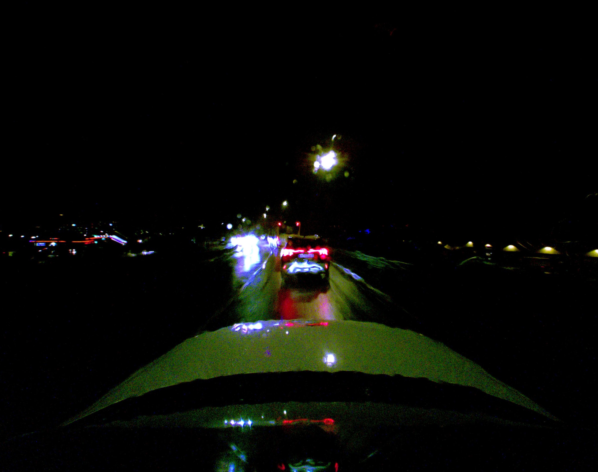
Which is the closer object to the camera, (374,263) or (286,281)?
(286,281)

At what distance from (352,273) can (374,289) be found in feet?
8.15

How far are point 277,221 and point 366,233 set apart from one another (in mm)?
40128

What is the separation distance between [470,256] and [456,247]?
623 millimetres

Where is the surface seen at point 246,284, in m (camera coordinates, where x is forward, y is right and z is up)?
(7.07, -1.79, -1.57)

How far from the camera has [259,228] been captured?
249ft

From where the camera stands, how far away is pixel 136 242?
1269 centimetres

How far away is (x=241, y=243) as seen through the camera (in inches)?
2320

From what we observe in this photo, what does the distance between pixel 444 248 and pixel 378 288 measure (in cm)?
435

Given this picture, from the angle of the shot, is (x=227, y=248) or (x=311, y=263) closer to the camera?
(x=311, y=263)

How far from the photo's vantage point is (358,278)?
7.66 m

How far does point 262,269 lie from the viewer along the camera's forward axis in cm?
1016

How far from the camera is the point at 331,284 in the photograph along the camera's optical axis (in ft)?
22.9

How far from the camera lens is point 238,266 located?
1180 cm

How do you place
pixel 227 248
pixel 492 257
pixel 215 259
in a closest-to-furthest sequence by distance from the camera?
1. pixel 492 257
2. pixel 215 259
3. pixel 227 248

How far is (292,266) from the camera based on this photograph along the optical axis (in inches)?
278

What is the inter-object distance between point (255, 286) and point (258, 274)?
2.23 meters

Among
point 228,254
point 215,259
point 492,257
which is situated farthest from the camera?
point 228,254

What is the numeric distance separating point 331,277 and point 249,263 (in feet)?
23.6

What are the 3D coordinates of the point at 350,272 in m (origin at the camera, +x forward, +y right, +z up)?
(8.79, 1.86, -1.46)

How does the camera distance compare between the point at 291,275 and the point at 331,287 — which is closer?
the point at 331,287

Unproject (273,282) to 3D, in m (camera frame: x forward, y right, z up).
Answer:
(7.27, -0.96, -1.55)

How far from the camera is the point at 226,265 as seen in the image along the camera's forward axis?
11923 mm
